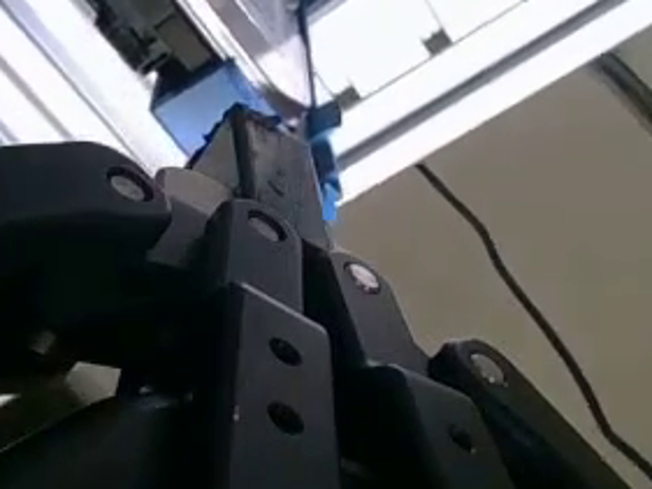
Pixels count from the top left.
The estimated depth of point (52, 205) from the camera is 0.098 meters.
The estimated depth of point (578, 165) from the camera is 1.340 meters.
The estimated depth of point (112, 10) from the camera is 0.169 meters.
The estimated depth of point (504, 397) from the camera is 0.113 meters.
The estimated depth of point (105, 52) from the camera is 0.339 meters.
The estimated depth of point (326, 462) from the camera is 0.083 meters.
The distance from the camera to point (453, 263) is 1.433 meters.
